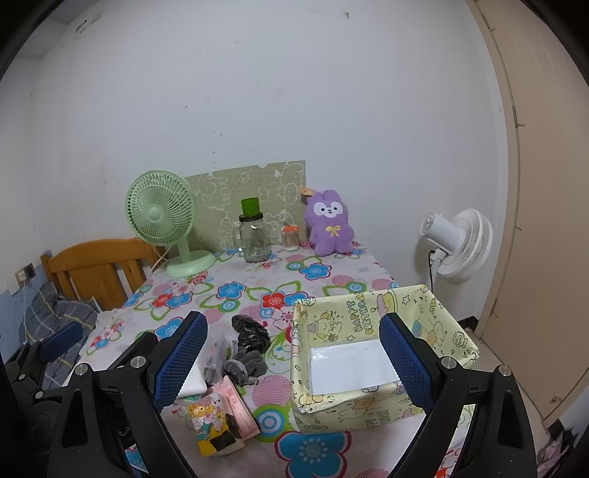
Edge to edge, how wide is the purple plush rabbit at <326, 214>? [cm]
Approx. 12.0 centimeters.
What distance is the purple plush rabbit at <326, 214> from the camera at? [cm]
Approx. 67.9 centimeters.
Find the depth of the green lid at <250, 204>. [cm]
Approx. 63.0 centimeters.
Which lies at a shorter distance from the camera: the green desk fan at <160, 201> or the box at <326, 324>?
The box.
